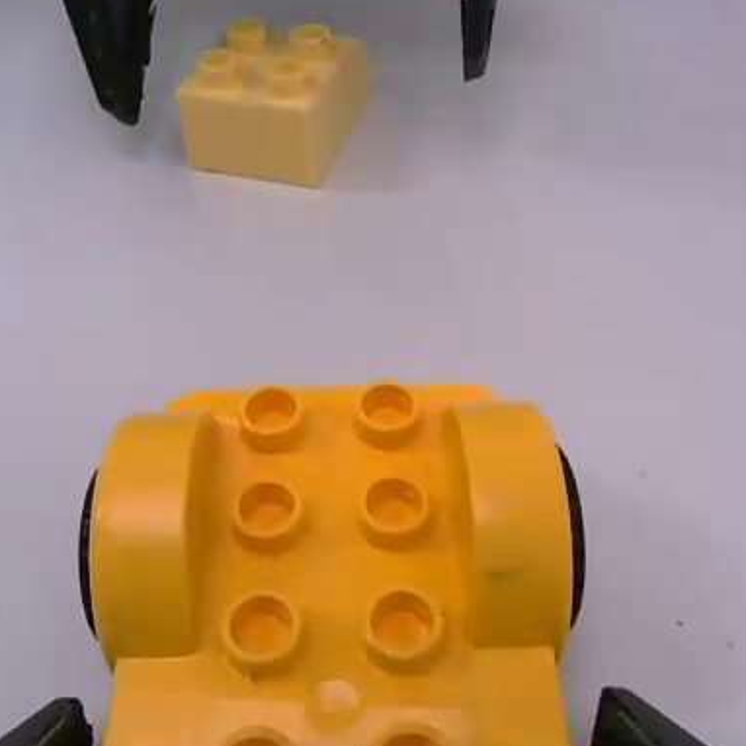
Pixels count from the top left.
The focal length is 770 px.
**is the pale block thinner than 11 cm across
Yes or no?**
Yes.

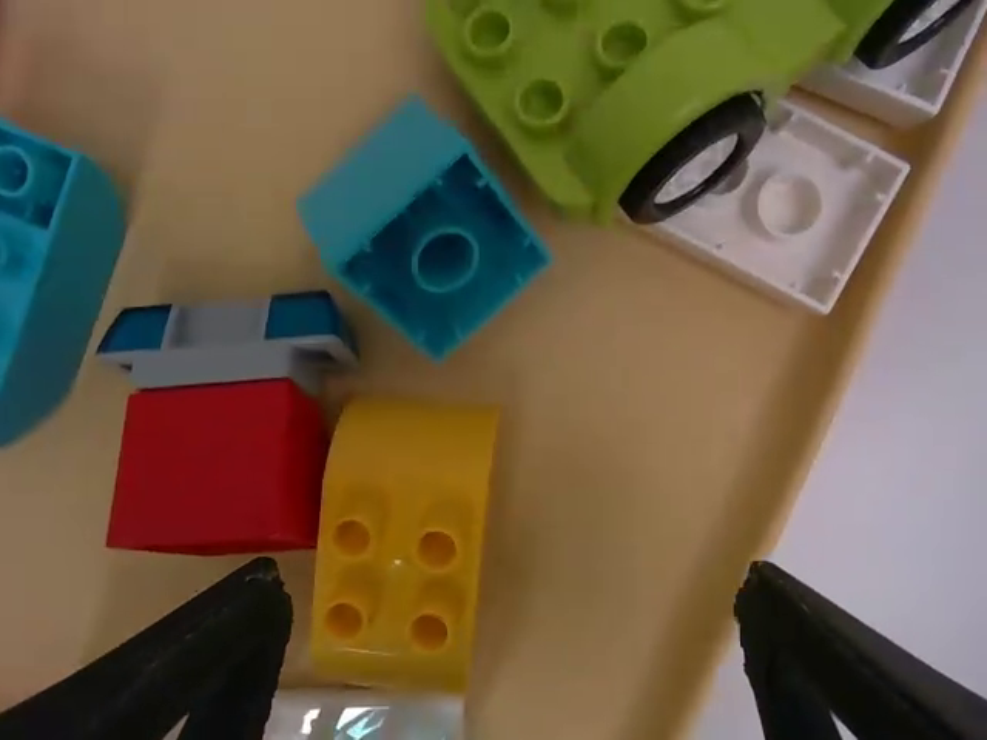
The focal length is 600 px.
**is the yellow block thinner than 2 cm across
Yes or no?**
No.

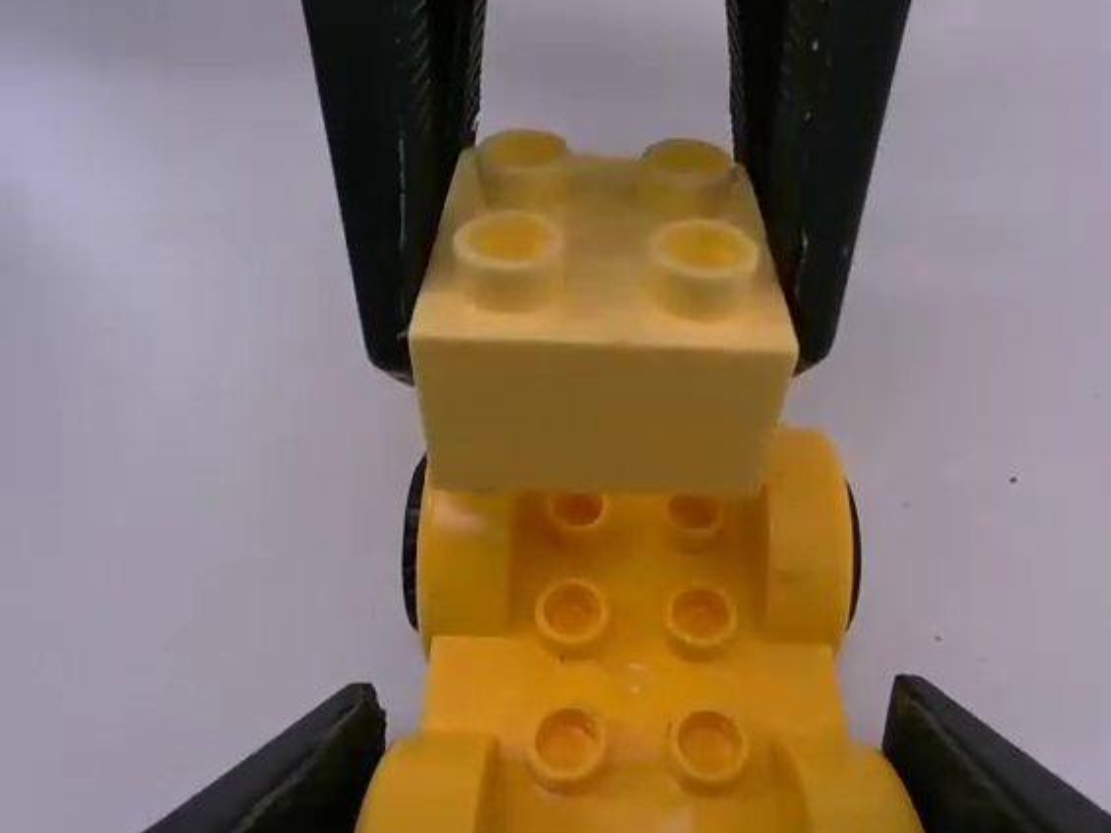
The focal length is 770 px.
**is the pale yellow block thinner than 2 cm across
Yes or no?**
No.

